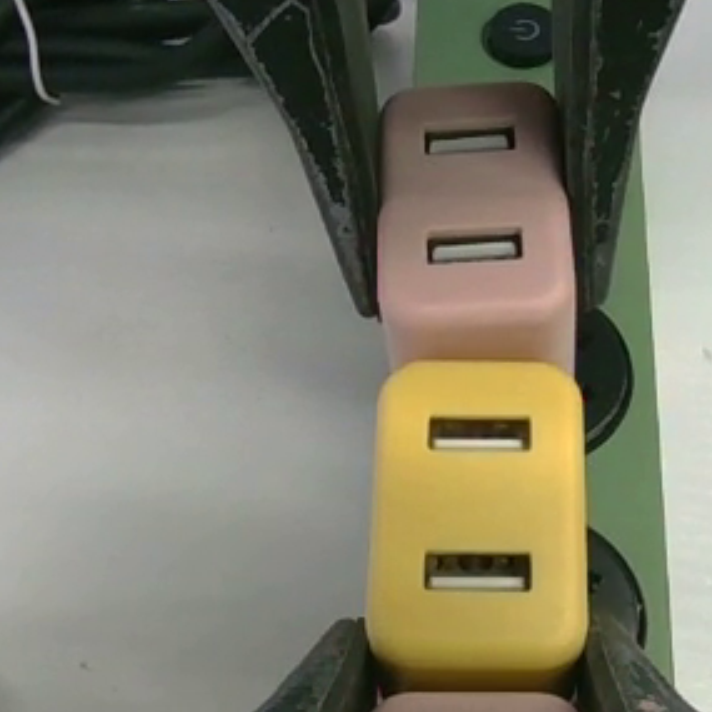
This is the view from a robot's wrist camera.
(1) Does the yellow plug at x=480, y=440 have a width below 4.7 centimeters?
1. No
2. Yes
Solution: 2.
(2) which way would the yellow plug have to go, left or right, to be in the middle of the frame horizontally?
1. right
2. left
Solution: 2.
